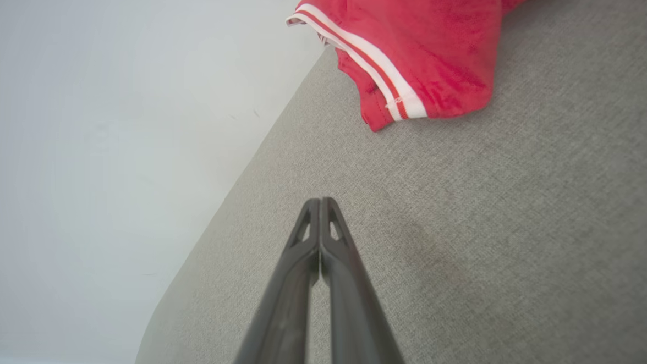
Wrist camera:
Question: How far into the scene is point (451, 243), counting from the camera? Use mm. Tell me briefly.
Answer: Roughly 132 millimetres from the viewpoint.

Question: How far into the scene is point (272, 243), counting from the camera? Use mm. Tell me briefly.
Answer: Roughly 253 millimetres from the viewpoint.

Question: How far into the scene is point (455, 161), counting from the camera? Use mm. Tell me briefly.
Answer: Roughly 145 millimetres from the viewpoint.

